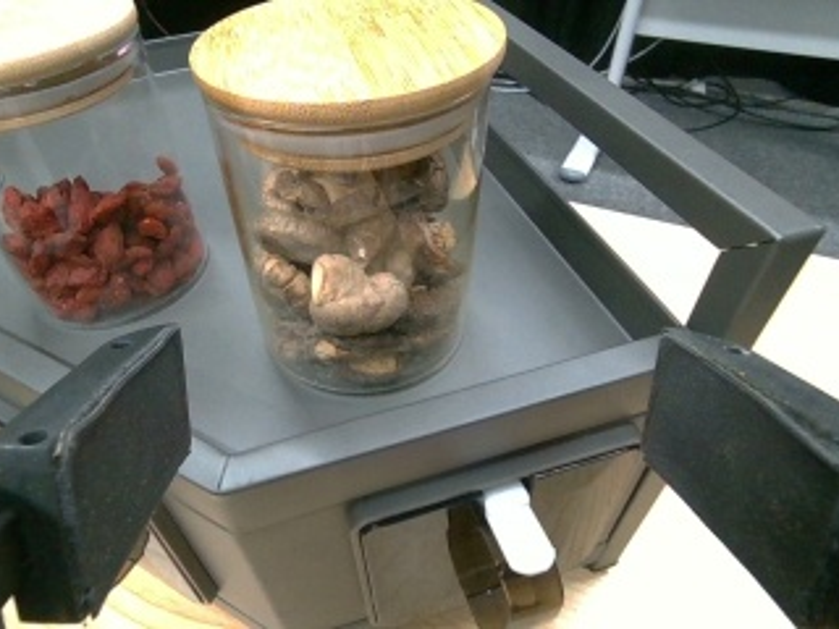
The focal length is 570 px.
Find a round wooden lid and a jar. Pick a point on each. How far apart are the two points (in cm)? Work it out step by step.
Round wooden lid: at (308, 61), depth ≈ 11.3 cm
Jar: at (22, 77), depth ≈ 13.3 cm
Gap in the image plane ≈ 6.9 cm
Depth gap = 13.3 - 11.3 = 2.0 cm
Distance = √(gap in the image plane² + depth gap²) = √(6.9² + 2.0²) = 7.2 cm
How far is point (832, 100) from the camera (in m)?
1.69
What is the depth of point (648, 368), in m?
0.14
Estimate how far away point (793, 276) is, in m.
0.13
